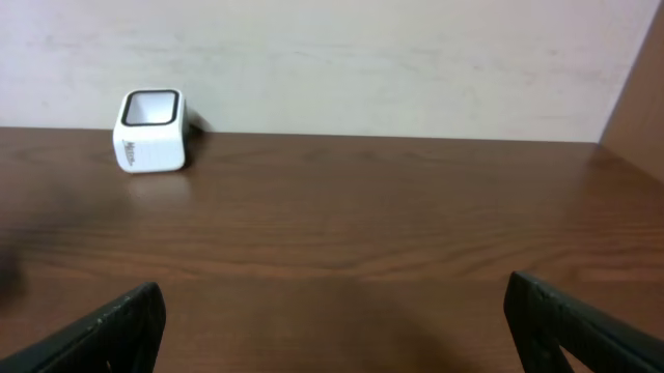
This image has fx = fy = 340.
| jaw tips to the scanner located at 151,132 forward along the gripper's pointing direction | 37cm |
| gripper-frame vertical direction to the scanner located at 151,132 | Down |
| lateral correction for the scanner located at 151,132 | Left |
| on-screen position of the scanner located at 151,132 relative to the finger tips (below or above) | Above |
